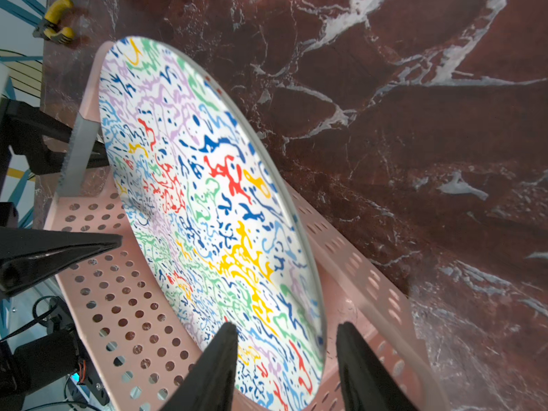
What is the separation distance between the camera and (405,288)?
0.16 metres

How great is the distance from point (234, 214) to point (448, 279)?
14.5cm

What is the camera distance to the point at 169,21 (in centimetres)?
26.7

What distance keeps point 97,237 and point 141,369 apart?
120 mm

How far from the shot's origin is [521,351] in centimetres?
13.0

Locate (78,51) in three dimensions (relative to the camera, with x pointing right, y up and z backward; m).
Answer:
(-0.300, 0.223, -0.370)

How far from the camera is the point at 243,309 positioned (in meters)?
0.14

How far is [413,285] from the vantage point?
0.16 metres

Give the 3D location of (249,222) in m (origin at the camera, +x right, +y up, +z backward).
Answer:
(-0.011, -0.007, -0.105)

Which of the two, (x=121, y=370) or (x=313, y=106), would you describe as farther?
(x=121, y=370)

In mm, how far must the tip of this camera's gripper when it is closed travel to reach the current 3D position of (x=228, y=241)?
52

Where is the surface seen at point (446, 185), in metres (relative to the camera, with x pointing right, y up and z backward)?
(0.113, 0.012, -0.145)

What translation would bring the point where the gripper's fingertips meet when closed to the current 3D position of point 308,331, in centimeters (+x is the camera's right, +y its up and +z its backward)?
(0.9, 0.0, -0.2)

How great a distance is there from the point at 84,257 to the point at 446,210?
0.909 feet

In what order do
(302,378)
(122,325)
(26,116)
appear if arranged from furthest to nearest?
(122,325) → (26,116) → (302,378)

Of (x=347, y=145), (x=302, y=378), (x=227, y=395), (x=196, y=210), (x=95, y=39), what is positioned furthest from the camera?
(x=95, y=39)

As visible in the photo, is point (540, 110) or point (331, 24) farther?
point (331, 24)

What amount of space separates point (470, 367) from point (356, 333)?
4.93 inches

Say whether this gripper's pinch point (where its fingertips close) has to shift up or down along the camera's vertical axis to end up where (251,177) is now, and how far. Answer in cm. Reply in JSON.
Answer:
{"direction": "up", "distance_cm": 6.0}

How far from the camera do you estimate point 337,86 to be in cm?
17.7

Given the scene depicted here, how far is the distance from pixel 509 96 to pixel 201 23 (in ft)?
0.89

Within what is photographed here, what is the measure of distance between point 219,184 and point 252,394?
14.5 centimetres

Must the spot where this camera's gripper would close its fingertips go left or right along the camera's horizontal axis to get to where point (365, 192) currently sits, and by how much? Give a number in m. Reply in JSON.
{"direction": "right", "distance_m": 0.063}

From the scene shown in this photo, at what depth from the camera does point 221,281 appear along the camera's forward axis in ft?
0.49

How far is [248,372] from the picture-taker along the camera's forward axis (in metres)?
0.16

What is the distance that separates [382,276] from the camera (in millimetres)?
160

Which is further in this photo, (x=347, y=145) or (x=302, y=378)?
(x=347, y=145)
